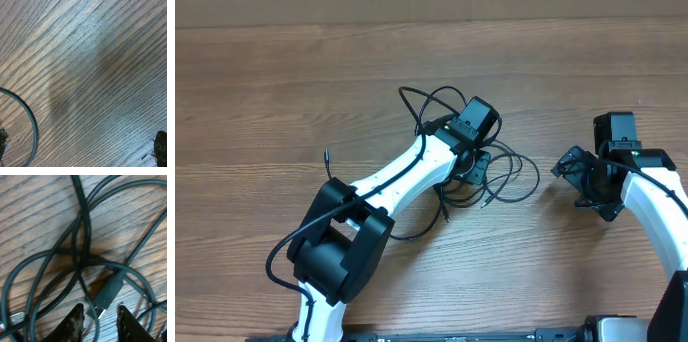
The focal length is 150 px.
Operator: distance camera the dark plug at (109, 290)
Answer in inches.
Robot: About 4.8 in
